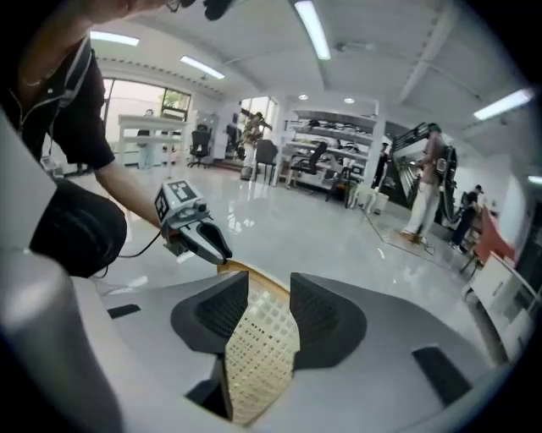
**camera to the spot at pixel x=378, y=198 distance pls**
202.3 cm

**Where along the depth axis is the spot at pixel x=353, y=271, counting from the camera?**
57.9 cm

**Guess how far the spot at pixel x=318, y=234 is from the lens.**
91.5 cm

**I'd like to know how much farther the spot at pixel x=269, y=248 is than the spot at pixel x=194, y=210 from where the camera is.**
42.7 cm

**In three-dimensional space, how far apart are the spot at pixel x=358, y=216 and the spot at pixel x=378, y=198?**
95.8 cm

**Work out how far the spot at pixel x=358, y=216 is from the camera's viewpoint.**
164.8 cm

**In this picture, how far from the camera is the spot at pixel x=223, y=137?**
436.6 cm

